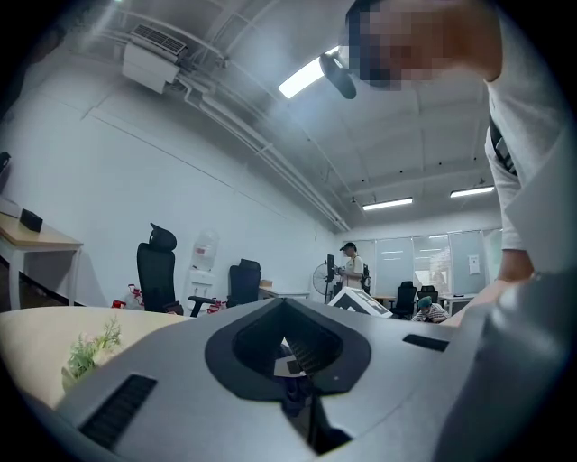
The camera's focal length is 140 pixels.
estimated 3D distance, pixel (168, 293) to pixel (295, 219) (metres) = 2.71
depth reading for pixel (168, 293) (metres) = 0.79
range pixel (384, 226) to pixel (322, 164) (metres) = 2.75
